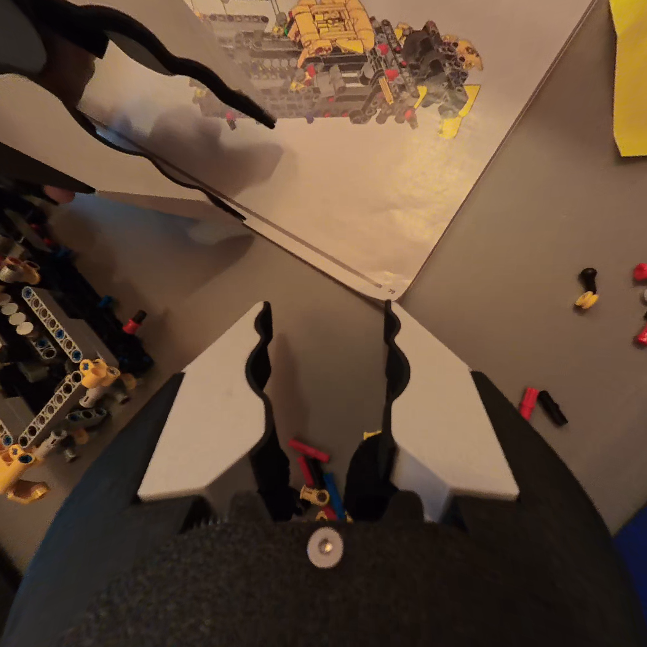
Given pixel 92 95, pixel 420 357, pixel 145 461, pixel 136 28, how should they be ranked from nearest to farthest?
pixel 145 461
pixel 420 357
pixel 136 28
pixel 92 95

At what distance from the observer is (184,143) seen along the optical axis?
0.642 feet

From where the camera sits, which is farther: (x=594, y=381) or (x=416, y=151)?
(x=416, y=151)

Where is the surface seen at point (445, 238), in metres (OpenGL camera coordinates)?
(0.062, 0.042, -0.155)

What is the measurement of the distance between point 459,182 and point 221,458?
0.16 meters

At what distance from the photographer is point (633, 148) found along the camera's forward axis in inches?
5.29

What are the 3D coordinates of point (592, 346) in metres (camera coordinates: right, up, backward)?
(0.122, -0.011, -0.135)

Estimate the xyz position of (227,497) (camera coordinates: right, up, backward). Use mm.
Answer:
(-20, -38, -65)

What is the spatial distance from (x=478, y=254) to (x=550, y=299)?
39mm

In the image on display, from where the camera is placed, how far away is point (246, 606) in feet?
0.14

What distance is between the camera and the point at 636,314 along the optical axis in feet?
0.43

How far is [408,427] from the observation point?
7.3cm

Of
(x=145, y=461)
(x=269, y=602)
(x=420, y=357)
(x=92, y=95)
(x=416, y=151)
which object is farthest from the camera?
(x=92, y=95)

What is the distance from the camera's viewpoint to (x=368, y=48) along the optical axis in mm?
169

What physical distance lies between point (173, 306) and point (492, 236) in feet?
0.61

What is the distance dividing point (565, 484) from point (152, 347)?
0.21m

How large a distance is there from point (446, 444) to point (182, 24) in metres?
0.18

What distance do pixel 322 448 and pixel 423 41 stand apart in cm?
21.9

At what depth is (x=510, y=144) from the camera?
0.15 metres

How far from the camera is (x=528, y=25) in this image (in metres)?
0.15

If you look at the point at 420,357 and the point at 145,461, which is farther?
the point at 420,357

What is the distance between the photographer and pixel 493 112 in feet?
0.50

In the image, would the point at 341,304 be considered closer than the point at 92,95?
Yes
